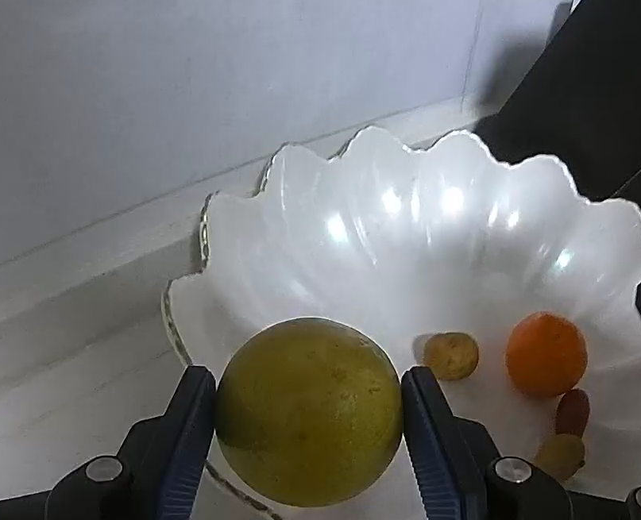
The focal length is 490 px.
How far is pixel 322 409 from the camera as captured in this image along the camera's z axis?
9.6 cm

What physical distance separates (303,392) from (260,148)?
8.03 inches

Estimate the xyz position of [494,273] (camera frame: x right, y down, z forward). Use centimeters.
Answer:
(11.1, 0.9, 29.7)

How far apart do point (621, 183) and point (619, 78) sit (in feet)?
0.234

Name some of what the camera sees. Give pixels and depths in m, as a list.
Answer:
- large yellow-green citrus fruit (310, 413): 0.096 m
- white scalloped bowl (393, 222): 0.298 m

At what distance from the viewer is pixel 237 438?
99 millimetres

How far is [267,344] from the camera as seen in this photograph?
0.108 metres

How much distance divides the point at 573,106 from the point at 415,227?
14.1 cm

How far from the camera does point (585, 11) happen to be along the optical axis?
0.252m

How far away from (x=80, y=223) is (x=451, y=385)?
0.205 meters

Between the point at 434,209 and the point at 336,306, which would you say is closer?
the point at 336,306

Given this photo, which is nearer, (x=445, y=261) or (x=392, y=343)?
(x=392, y=343)

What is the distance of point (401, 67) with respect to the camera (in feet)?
1.033

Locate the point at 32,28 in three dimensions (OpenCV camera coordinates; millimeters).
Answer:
(-113, -90, 152)

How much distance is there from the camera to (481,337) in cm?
26.4

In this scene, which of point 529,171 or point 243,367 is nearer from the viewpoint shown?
point 243,367

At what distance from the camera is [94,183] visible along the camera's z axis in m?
0.216

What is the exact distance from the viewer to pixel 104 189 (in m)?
0.222
